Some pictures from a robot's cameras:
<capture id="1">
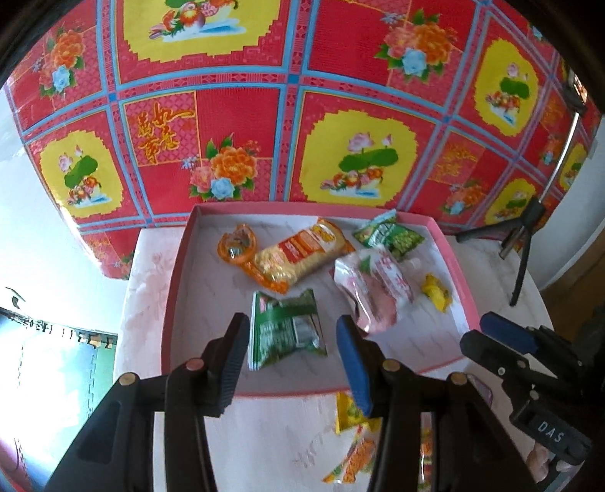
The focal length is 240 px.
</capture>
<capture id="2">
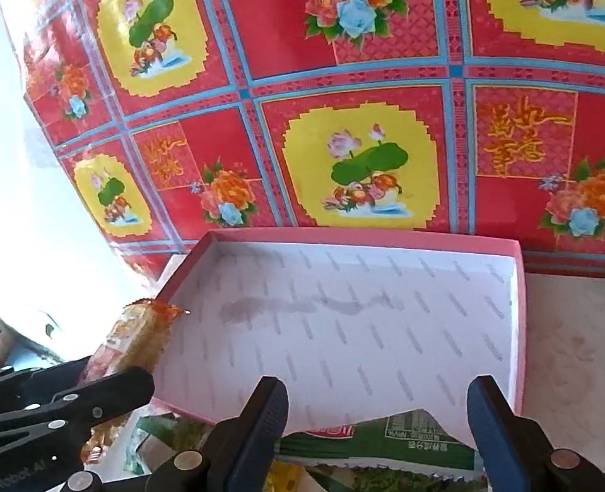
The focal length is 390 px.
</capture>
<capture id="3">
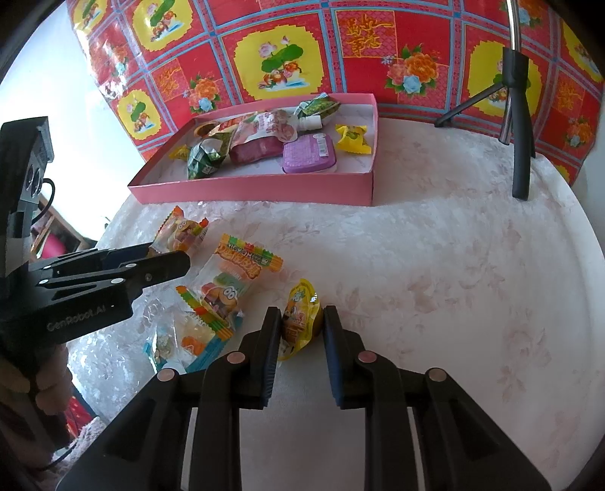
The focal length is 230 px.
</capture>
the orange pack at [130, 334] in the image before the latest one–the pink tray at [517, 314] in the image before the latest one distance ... 21 cm.
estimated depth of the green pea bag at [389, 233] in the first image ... 24 cm.
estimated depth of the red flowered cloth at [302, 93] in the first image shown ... 15 cm.
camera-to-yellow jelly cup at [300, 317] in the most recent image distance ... 11 cm.
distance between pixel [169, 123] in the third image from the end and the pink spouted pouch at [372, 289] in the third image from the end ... 21 cm.
